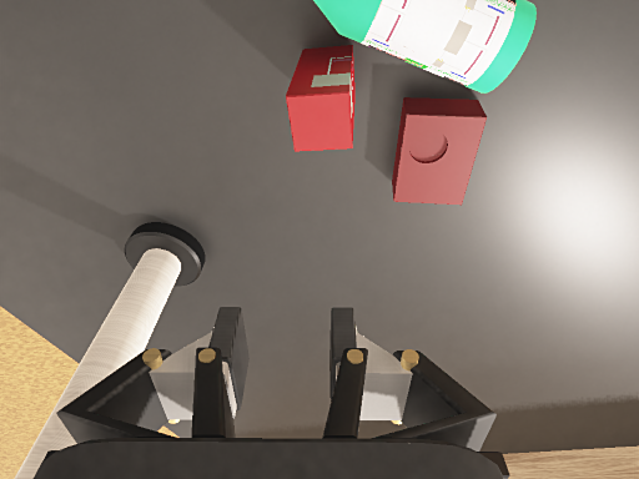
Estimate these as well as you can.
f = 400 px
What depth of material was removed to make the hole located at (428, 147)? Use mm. 4 millimetres
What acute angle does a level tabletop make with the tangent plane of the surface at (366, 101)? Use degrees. 0 deg
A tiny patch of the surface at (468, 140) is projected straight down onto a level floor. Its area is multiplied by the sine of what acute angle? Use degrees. 90 deg
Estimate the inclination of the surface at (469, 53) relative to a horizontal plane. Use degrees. 8 deg
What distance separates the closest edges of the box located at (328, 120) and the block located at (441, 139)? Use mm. 41 millimetres
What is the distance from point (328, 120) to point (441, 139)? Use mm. 118 millimetres
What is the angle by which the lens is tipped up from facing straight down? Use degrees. 42 deg
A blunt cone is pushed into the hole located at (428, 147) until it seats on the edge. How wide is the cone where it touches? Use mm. 31 millimetres
